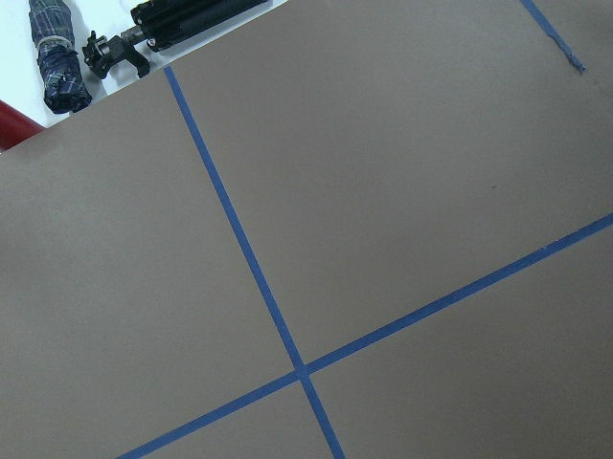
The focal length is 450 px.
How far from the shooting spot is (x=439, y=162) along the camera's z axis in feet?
1.54

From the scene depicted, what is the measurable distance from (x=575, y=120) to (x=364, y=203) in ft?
0.76

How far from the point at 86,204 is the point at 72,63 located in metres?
0.26

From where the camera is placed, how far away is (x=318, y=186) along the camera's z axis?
485 millimetres

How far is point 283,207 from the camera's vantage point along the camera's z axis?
0.49 m

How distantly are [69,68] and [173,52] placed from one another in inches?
5.86

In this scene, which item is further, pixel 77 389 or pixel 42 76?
pixel 42 76

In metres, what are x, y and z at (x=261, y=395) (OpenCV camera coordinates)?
(-0.046, 0.163, 0.445)

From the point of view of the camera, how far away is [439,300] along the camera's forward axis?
439 mm

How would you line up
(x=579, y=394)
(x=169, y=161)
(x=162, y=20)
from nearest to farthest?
(x=579, y=394) → (x=169, y=161) → (x=162, y=20)

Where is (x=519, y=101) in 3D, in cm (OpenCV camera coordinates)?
(22.5, -13.8, 47.1)

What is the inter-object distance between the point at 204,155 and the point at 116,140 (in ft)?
0.38

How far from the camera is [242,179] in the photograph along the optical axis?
501 mm

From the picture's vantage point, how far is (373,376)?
1.420 ft

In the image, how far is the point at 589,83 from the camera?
46.4 cm

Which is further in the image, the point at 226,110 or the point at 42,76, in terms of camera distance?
the point at 42,76

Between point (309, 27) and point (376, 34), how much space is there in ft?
0.27

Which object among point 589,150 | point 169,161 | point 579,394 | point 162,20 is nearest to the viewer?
point 579,394

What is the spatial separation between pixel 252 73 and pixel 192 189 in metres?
0.16

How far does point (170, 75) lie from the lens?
547 millimetres

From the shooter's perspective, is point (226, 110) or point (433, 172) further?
point (226, 110)

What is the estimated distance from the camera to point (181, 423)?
45.1cm

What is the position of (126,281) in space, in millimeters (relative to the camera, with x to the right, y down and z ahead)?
(-200, 55, 494)
